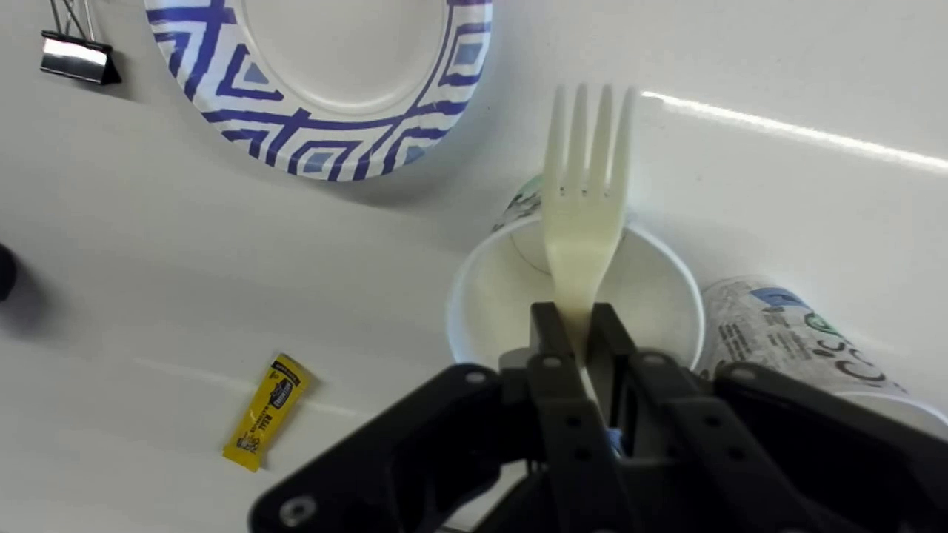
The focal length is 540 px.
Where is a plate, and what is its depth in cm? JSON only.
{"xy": [326, 152], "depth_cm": 25.6}
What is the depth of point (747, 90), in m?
0.250
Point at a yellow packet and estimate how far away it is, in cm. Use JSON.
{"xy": [266, 414], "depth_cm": 36.7}
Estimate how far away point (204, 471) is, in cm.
41.5
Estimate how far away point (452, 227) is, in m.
0.298
